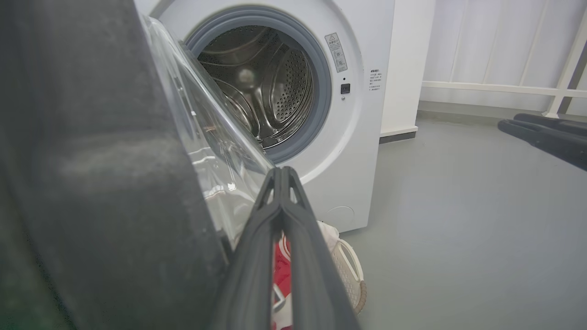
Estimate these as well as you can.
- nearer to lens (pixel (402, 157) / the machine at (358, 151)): the machine at (358, 151)
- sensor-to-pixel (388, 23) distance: 45.9 centimeters
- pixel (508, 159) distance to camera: 106.8 centimeters
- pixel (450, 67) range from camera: 158.8 centimeters
